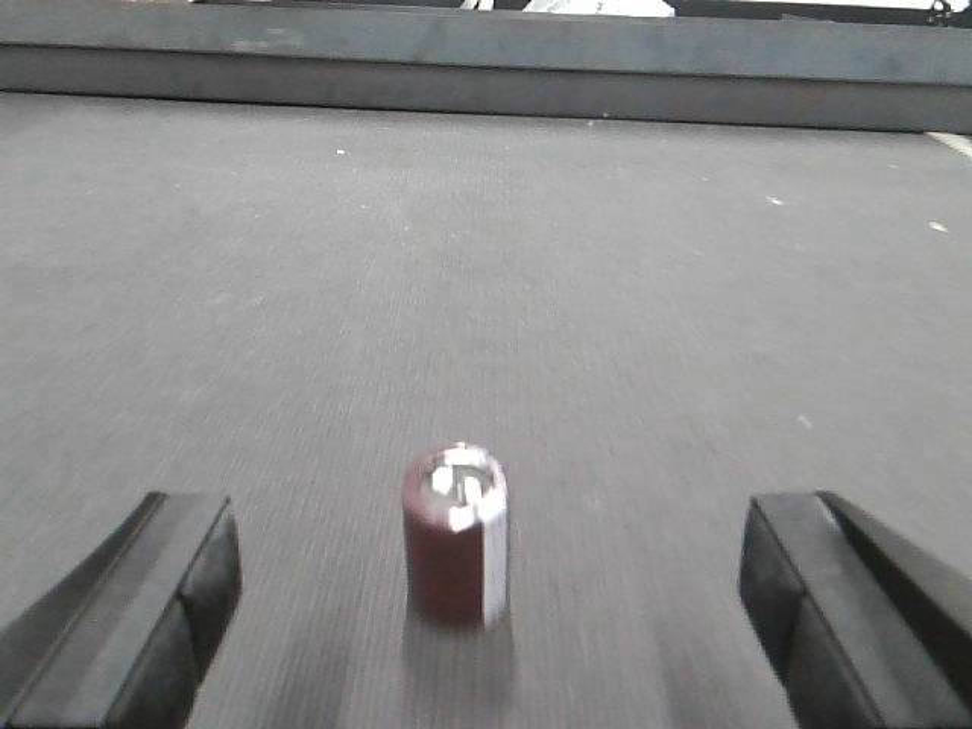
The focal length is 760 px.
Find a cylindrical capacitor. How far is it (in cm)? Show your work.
Position in the image: (453, 489)
Opposite edges: (405, 536), (507, 533)
Size in the image = √((507 - 405)² + (536 - 533)²) = 102 px
True size ≈ 2.9 cm
Distance from the camera = focal length · true size / size in the image = 760 · 2.9 / 102 = 21.6 cm
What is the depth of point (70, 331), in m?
0.349
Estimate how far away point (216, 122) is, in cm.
62.4
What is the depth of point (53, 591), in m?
0.094
